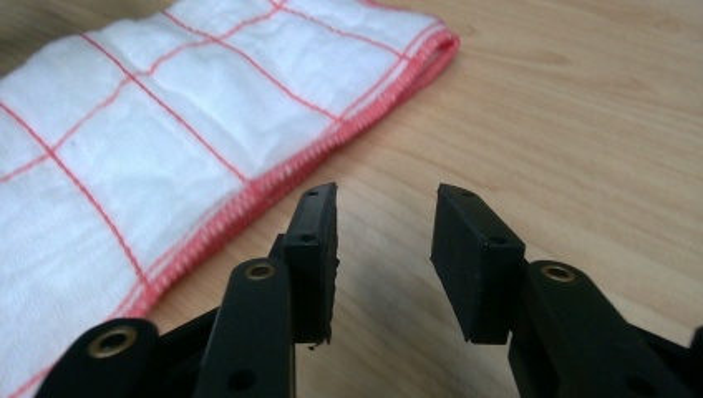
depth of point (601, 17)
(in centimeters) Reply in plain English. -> Looking through the camera, point (601, 17) is about 20.2 cm away.
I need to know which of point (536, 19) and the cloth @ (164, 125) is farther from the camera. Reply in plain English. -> Between point (536, 19) and the cloth @ (164, 125), the more distant from the lens is point (536, 19).
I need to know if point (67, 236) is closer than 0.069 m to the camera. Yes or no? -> No
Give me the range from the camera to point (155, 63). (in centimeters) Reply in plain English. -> Seen from the camera, point (155, 63) lies at a depth of 16.2 cm.
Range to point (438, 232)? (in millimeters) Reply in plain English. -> Point (438, 232) appears at a camera distance of 96 mm.
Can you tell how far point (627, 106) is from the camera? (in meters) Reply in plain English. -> The z-distance from the camera to point (627, 106) is 0.164 m.
